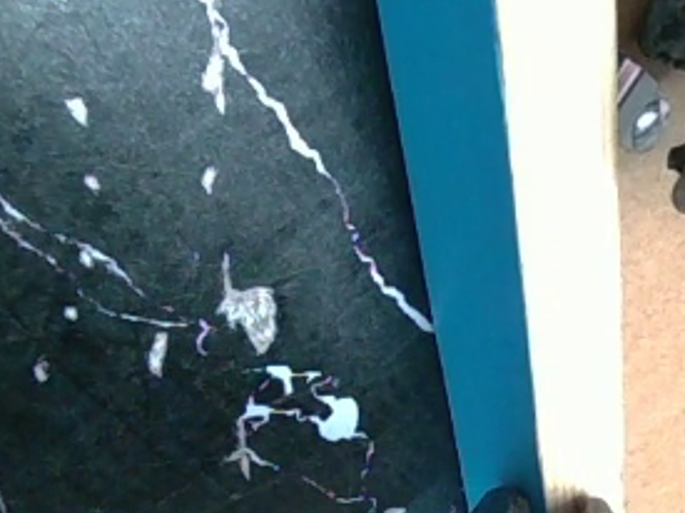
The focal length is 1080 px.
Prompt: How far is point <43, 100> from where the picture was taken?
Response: Approximately 99 millimetres.

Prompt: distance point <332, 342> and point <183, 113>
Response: Approximately 35 millimetres.

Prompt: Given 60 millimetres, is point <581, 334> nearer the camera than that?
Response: No.

